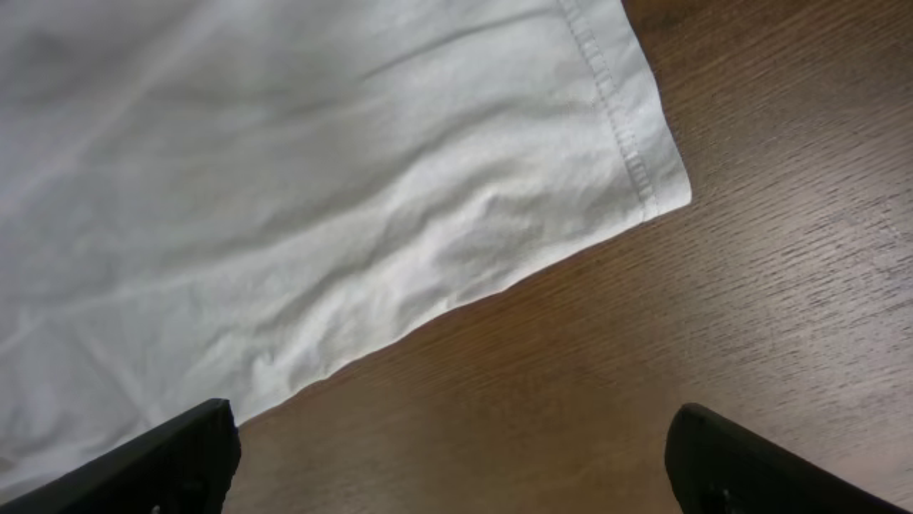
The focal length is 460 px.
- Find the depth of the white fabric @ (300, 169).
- 21.3 cm
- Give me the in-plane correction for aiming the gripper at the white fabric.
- 7.1 cm to the left, then 1.9 cm up
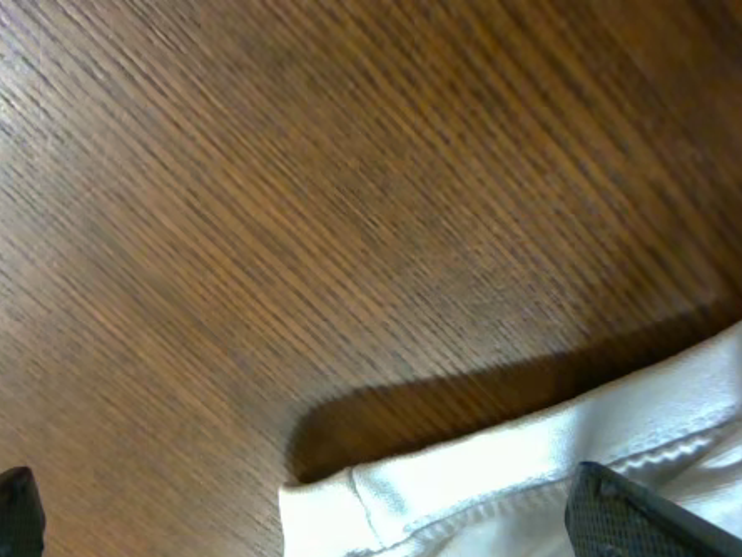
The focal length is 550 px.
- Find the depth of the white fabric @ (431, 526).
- 11.9 cm
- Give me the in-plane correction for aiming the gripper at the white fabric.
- 2.8 cm to the right, then 2.4 cm down
